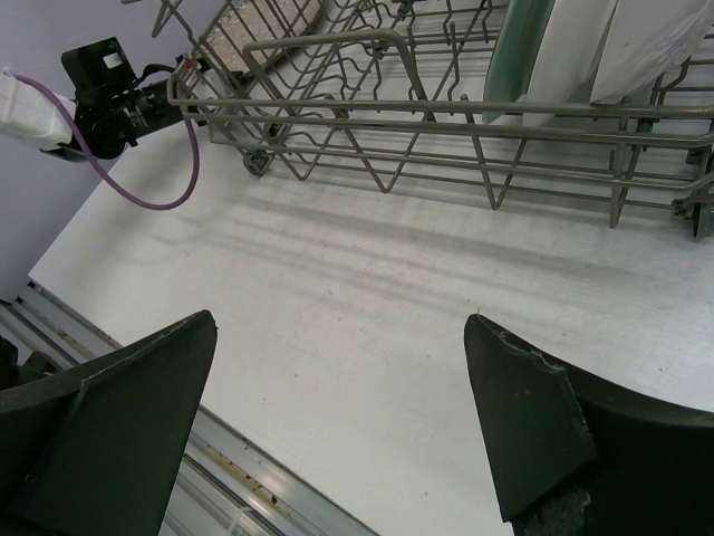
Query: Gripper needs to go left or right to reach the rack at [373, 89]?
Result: right
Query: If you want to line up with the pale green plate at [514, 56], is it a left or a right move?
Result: right
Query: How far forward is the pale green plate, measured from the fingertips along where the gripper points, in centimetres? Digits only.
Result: 19.1
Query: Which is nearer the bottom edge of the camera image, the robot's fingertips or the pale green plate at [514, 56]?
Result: the robot's fingertips
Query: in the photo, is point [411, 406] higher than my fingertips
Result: no
